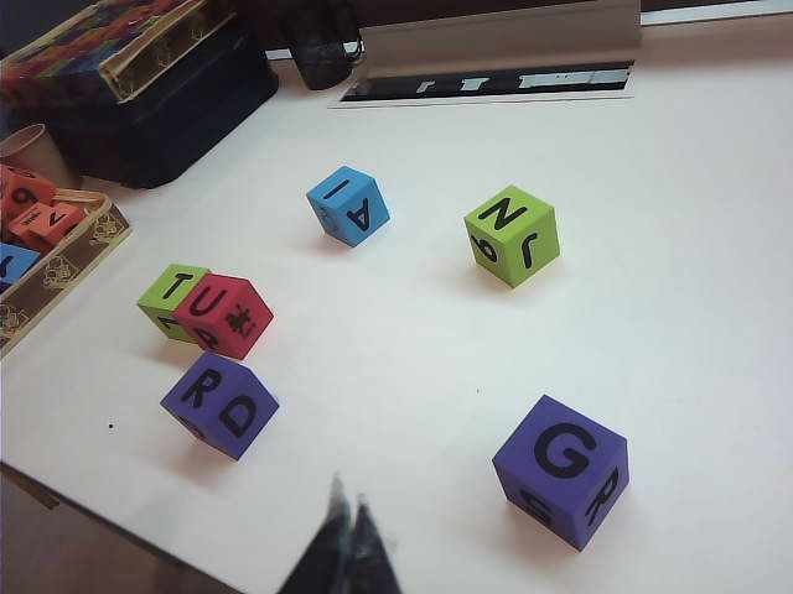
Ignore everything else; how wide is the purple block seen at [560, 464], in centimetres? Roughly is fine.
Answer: 7 centimetres
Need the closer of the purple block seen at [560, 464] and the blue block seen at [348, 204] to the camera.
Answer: The purple block
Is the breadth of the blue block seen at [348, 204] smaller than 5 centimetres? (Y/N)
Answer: N
